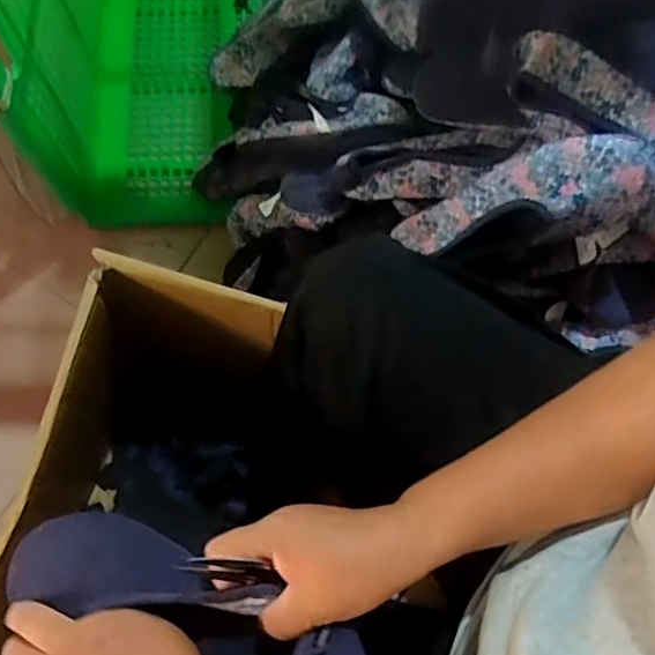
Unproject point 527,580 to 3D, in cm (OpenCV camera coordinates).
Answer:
(11.7, 14.8, 37.9)

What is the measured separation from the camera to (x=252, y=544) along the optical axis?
14.55 inches

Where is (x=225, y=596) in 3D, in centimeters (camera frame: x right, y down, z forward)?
(-6.0, 15.9, 37.7)

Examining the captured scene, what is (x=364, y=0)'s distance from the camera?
0.799m

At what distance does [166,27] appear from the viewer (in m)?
1.141

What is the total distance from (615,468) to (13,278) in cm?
89.5

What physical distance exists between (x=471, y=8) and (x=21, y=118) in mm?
521

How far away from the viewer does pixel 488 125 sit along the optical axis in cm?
70.2

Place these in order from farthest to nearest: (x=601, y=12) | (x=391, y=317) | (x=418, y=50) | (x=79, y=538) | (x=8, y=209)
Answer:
(x=8, y=209), (x=418, y=50), (x=601, y=12), (x=391, y=317), (x=79, y=538)

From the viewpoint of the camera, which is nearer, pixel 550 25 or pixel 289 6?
pixel 550 25

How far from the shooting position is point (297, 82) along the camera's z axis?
896 mm

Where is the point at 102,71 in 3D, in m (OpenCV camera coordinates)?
(-0.341, -0.383, 1.046)

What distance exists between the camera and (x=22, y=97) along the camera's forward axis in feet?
2.647

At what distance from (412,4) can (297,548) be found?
0.619 m

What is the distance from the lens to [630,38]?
62.3cm

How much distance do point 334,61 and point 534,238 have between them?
0.319 meters

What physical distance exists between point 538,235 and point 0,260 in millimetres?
780

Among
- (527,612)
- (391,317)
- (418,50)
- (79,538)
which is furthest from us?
(418,50)

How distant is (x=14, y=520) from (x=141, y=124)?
0.693 metres

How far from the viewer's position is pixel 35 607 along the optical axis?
1.232 feet

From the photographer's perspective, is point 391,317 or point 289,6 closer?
point 391,317

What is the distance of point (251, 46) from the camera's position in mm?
886

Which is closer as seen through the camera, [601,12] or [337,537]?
[337,537]
